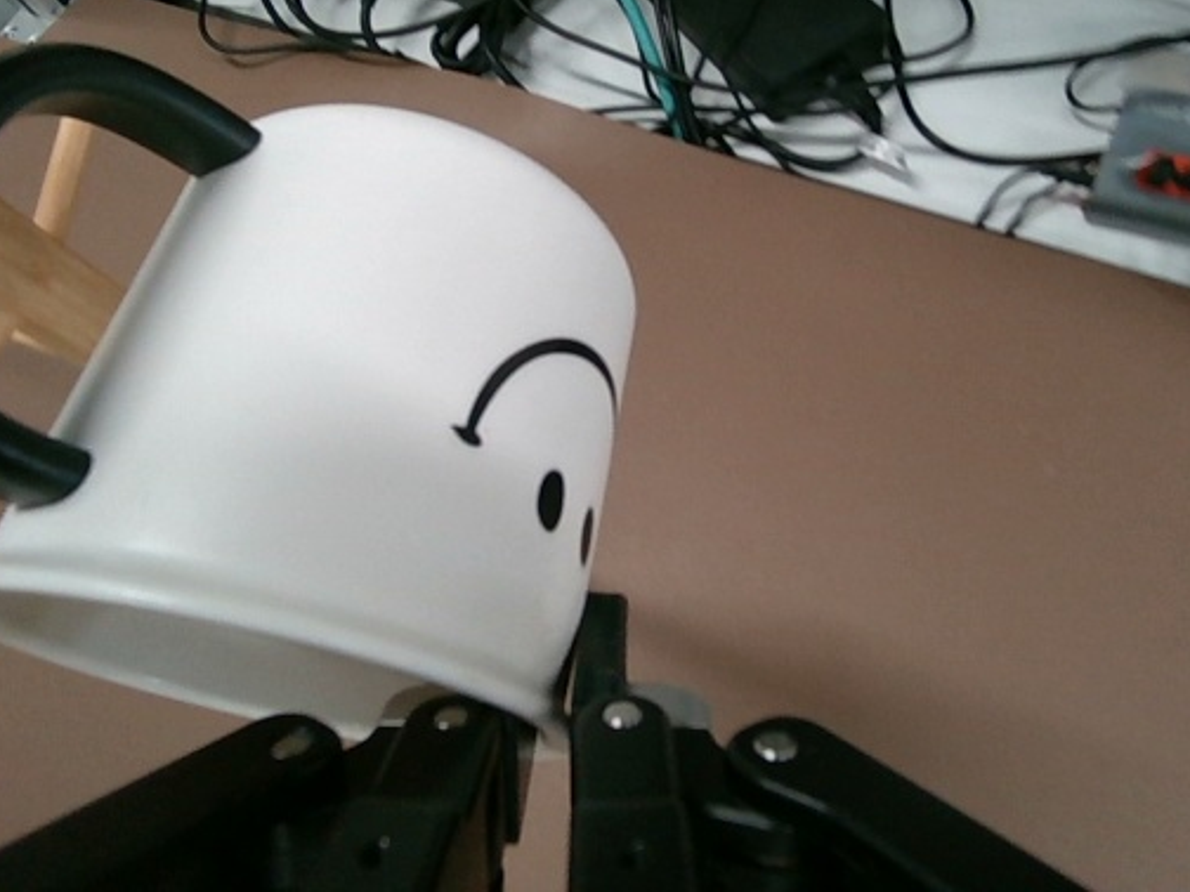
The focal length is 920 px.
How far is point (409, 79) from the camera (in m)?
0.583
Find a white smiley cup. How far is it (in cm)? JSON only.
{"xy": [312, 492], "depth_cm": 10.9}
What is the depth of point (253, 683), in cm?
16.2
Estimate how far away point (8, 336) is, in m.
0.273
